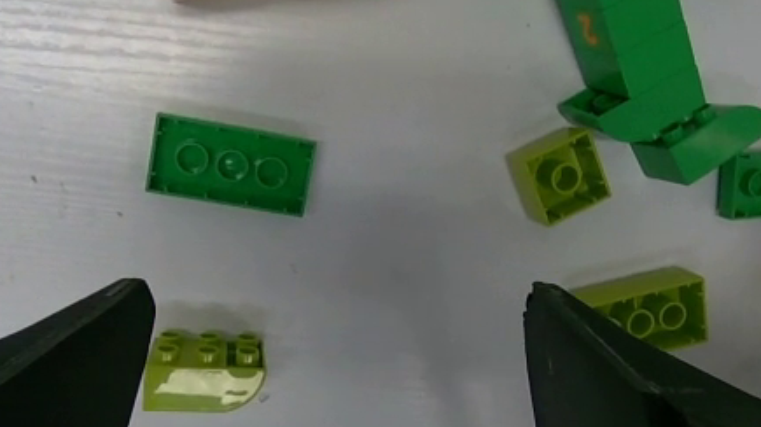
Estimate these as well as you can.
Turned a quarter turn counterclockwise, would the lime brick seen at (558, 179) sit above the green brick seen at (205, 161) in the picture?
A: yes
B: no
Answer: A: yes
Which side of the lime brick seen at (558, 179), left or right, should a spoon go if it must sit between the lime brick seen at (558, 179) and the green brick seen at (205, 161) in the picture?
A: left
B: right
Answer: A: left
